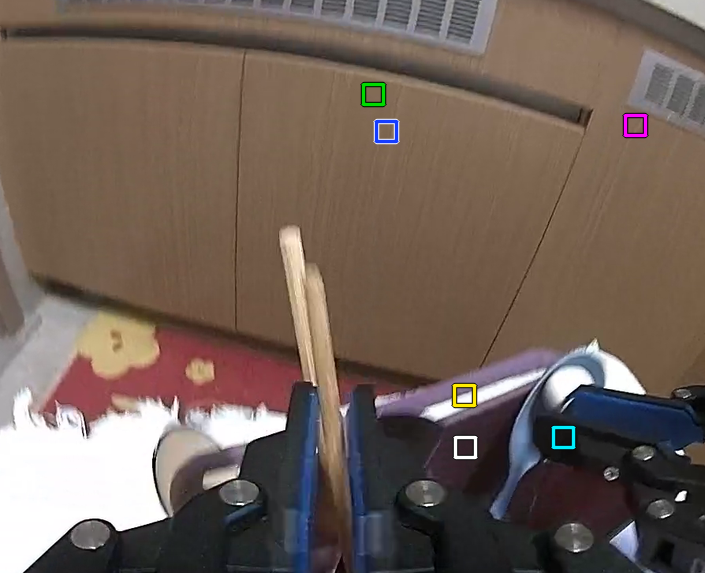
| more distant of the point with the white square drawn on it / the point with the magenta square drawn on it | point with the magenta square drawn on it |
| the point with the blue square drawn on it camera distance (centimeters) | 60 |
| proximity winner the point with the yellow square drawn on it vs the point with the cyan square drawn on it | point with the cyan square drawn on it |
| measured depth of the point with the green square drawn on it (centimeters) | 57 |
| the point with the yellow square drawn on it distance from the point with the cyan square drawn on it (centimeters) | 5 |
